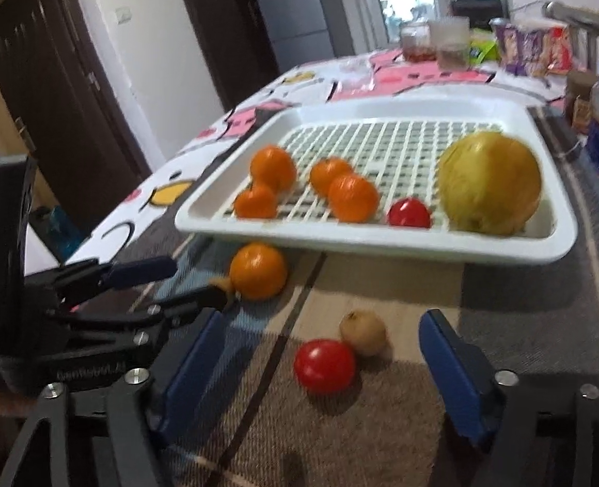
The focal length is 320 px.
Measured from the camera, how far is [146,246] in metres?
0.317

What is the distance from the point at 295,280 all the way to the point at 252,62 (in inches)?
93.42

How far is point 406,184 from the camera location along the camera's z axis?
25.3cm

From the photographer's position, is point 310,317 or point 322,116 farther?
point 322,116

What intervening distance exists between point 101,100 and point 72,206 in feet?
2.842

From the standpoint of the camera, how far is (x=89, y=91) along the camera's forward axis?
136.0 centimetres

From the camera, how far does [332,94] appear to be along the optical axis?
0.531 meters

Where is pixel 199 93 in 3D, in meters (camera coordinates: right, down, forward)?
(-0.635, -0.923, 1.750)

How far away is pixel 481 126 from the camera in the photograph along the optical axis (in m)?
0.293

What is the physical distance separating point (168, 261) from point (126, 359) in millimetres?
119

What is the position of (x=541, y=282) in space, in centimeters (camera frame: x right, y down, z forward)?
(15.2, 2.7, 15.7)

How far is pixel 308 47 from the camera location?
207.9 centimetres

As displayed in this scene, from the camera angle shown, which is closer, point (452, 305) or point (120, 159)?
point (452, 305)

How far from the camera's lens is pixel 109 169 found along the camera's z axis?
168.2 cm

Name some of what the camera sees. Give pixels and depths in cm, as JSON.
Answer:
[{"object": "loose tomato", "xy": [324, 365], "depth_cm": 14.5}]

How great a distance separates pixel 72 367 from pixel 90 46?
189.6cm

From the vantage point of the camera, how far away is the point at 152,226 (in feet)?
1.138

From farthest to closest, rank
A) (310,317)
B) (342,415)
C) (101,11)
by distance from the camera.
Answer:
(101,11)
(310,317)
(342,415)
